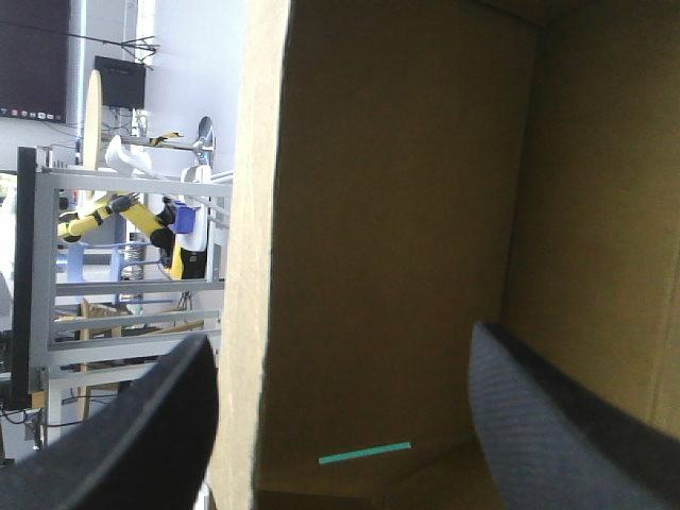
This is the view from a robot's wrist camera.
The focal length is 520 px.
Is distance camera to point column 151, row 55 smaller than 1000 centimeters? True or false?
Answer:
True
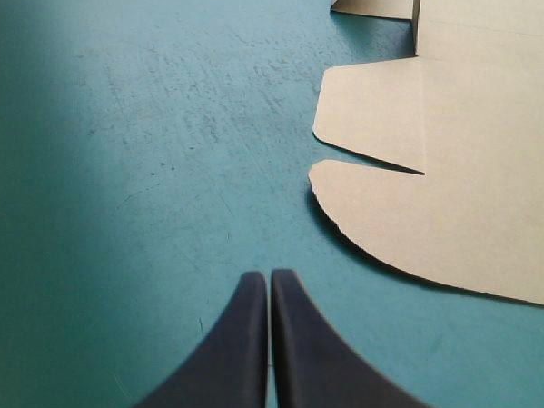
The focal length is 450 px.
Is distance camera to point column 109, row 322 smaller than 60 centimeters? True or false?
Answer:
True
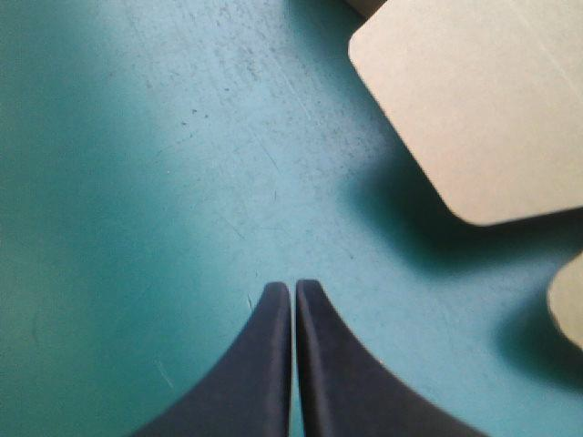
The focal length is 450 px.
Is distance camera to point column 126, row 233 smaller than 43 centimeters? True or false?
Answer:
True
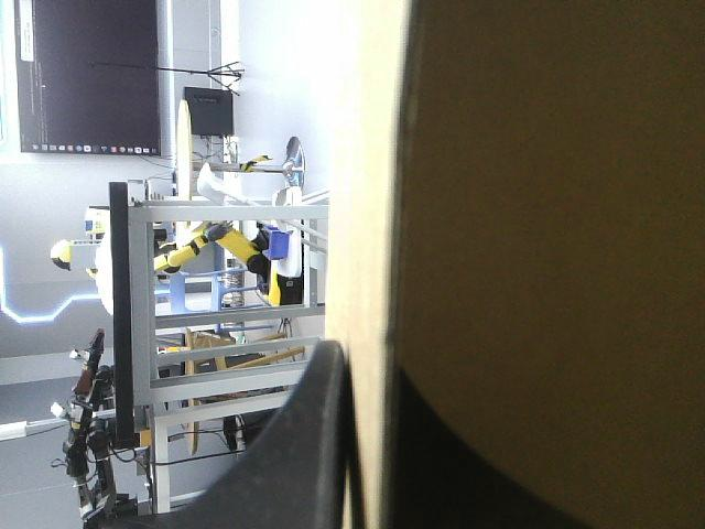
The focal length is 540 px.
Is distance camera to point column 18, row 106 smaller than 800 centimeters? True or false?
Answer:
True
